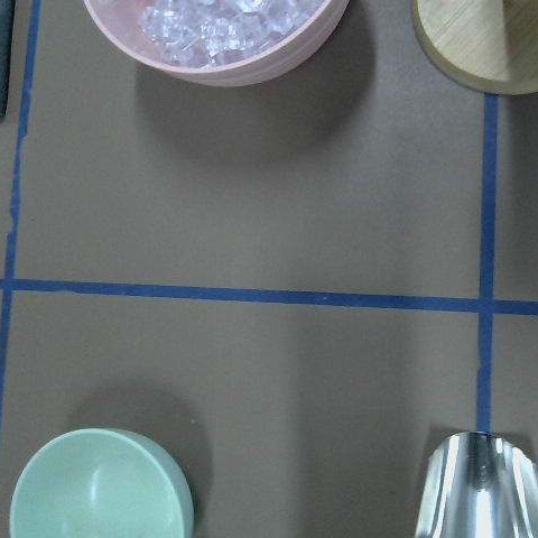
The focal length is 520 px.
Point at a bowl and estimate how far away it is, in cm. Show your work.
Position in the image: (94, 482)
Opposite edges: (17, 483), (186, 483)
Apparent size = 186 - 17 = 169 px
Actual size ~ 12.3 cm
Distance = focal length * actual size / apparent size = 520 * 12.3 / 169 = 37.8 cm
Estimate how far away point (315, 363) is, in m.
0.398
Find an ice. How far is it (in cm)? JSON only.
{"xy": [192, 33], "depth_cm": 39.7}
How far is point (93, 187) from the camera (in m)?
0.445
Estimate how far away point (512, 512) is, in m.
0.345
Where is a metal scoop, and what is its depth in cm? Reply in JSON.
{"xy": [483, 487], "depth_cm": 35.1}
